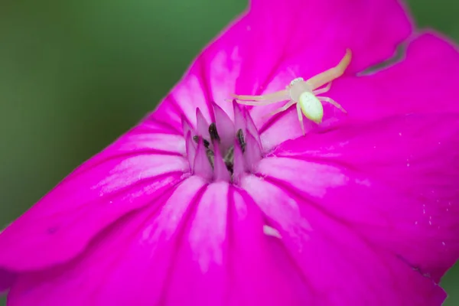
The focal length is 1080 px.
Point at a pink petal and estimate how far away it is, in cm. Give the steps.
Position in the image: (333, 245)
Opposite edges: (246, 177), (439, 304)
Size in pixels = sqrt((439 - 246)**2 + (304 - 177)**2) = 231 px
Physical size ~ 1.6 cm
Depth = focal length * physical size / size in pixels = 1080 * 1.6 / 231 = 7.5 cm
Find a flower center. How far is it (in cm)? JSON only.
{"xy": [222, 144], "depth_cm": 8.7}
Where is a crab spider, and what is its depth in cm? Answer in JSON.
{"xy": [304, 93], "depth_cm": 8.2}
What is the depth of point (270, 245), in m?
0.076
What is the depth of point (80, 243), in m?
0.078
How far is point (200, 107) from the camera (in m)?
0.090
